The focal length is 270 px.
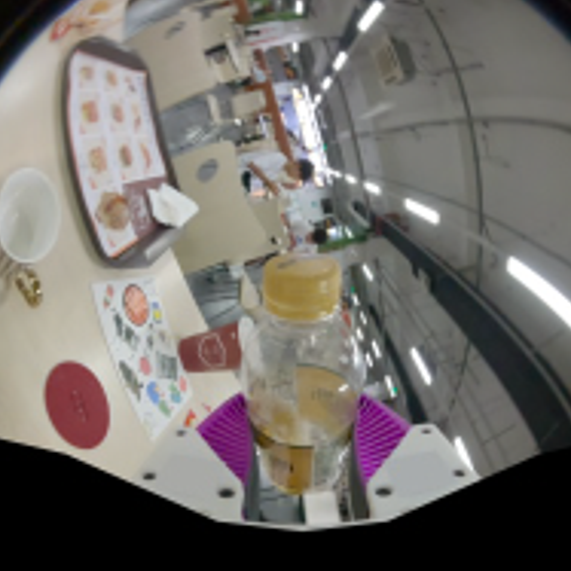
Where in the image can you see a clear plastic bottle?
(300, 361)

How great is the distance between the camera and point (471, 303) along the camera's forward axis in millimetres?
2901

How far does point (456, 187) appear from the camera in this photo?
3131 mm

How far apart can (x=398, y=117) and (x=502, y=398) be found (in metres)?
5.113

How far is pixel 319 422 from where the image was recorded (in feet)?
0.305

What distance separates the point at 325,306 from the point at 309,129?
26.017 ft

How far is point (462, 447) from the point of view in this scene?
3689 mm

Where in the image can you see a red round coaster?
(77, 404)

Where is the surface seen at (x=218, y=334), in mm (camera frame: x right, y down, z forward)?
(-106, 76, 405)

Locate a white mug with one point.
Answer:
(22, 230)

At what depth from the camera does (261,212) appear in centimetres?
164.5

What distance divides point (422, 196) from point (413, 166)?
0.611 meters

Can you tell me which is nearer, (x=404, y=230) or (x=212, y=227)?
(x=212, y=227)

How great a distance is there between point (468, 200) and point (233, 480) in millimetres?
4063

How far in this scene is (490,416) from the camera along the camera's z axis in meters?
2.893

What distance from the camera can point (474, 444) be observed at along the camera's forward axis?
128.41 inches

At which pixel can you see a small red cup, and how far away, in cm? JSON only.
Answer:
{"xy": [209, 346], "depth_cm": 40.2}

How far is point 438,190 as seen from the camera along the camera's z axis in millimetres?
3659

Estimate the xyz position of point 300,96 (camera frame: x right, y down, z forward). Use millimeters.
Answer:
(323, -5271, 6035)

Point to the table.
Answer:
(53,300)

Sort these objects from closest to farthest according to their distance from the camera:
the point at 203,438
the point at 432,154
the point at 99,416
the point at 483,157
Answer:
the point at 203,438 < the point at 99,416 < the point at 483,157 < the point at 432,154

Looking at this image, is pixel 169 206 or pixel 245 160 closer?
pixel 169 206
